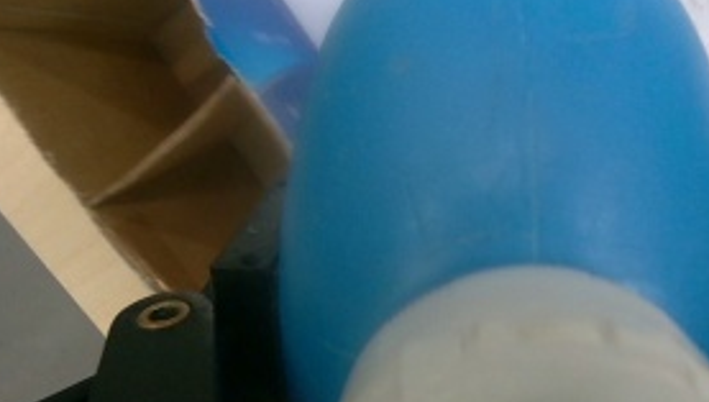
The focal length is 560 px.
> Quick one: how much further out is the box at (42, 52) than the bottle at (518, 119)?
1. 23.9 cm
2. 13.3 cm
1
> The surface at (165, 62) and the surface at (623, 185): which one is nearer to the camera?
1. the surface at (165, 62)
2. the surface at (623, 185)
2
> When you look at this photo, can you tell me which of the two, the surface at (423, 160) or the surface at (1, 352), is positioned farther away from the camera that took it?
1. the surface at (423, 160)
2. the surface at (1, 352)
2
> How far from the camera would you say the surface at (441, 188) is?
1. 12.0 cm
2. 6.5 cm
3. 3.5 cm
2
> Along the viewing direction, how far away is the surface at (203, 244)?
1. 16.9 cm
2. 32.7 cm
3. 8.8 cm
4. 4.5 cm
2
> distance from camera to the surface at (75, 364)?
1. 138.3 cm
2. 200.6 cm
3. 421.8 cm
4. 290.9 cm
1
